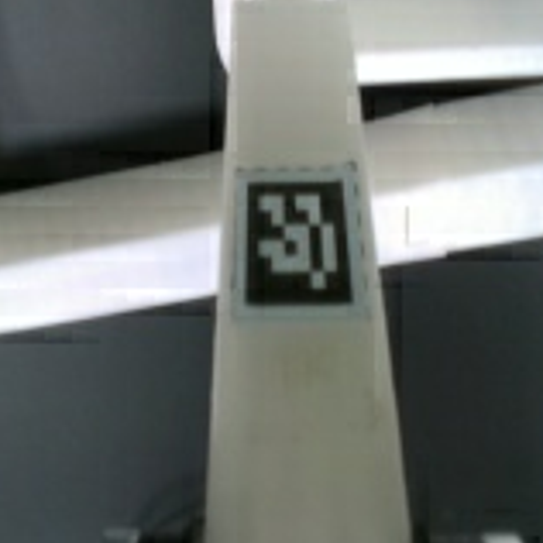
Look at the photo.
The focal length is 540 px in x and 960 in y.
point (x=420, y=87) depth value: 22.6 cm
camera-to-point (x=67, y=379) distance: 29.1 cm
estimated depth of point (x=91, y=84): 22.7 cm
